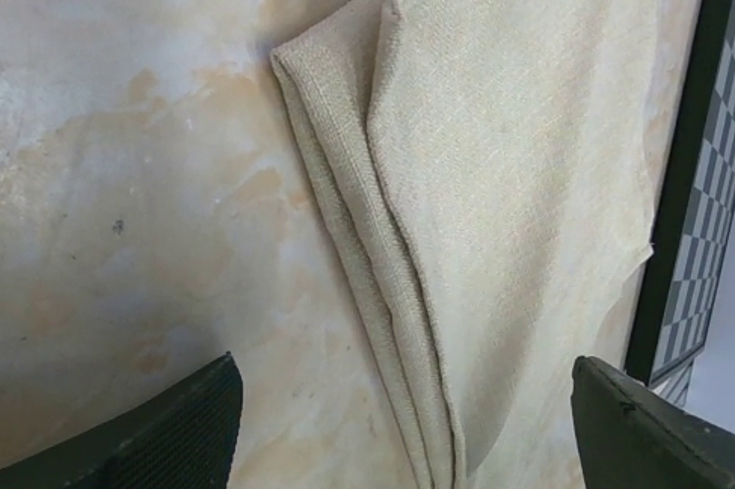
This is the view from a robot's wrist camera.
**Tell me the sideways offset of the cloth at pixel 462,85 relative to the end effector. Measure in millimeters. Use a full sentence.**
The lateral shift required before the jaws line up with the cloth at pixel 462,85 is 18mm to the right.

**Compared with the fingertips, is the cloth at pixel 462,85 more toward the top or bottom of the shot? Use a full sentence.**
The cloth at pixel 462,85 is nearer the top of the shot than the fingertips.

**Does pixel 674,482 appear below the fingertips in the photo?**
Yes.

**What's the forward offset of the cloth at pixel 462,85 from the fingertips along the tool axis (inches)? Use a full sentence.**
The fingertips would come level with the cloth at pixel 462,85 after a forward move of 3.8in.

